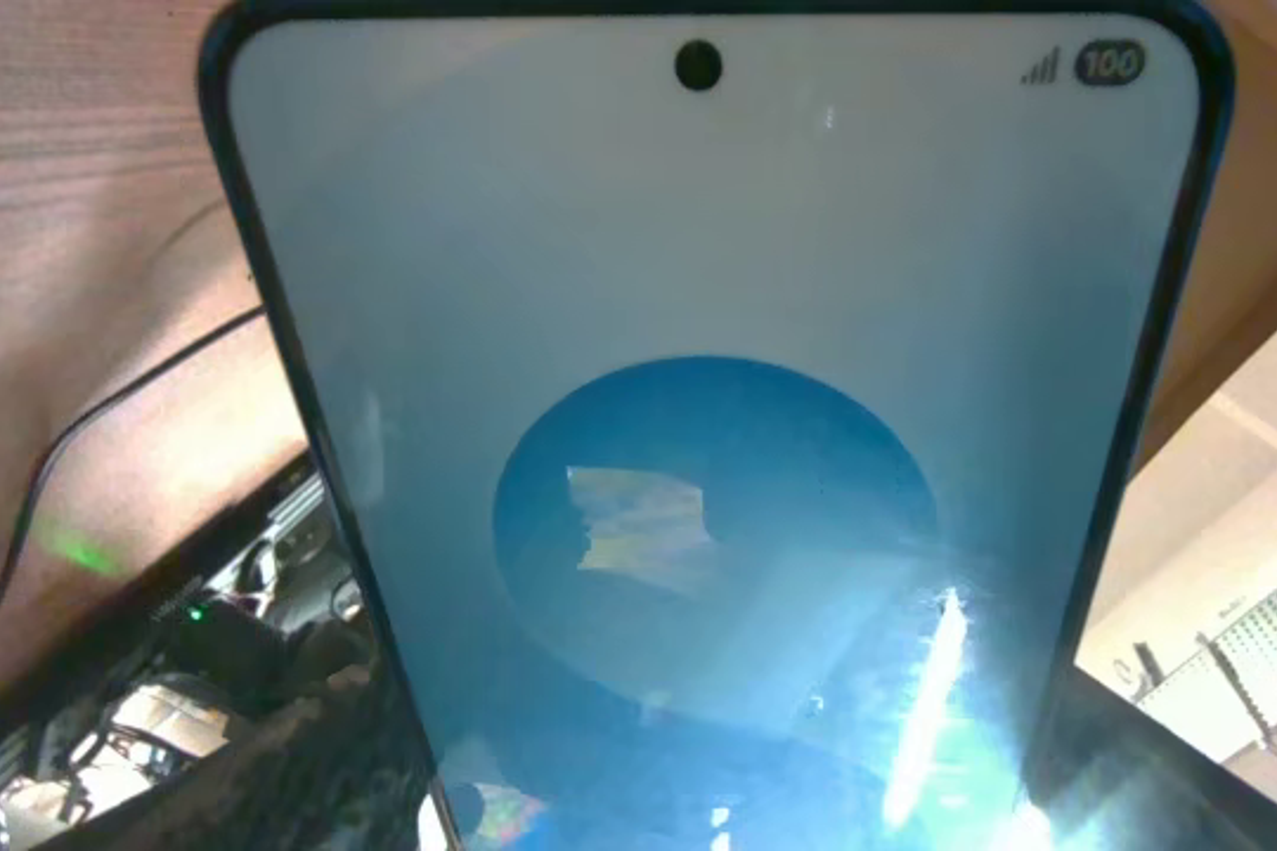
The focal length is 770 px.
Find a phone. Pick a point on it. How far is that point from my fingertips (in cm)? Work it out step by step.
Where the fingertips would meet: pixel (741, 699), depth ~ 9.5 cm
Phone: pixel (724, 268), depth ~ 6.2 cm
Forward = object depth - fingertip depth = 6.2 - 9.5 = -3.3 cm
Right of the fingertips ~ -0.1 cm
Down from the fingertips ~ -4.7 cm
Straight-line distance = sqrt(forward**2 + right**2 + down**2) = sqrt((-3.3)**2 + (-0.1)**2 + (-4.7)**2) = 5.7 cm
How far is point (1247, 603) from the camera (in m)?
2.297
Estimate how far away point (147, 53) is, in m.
0.267
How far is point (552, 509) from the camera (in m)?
0.074
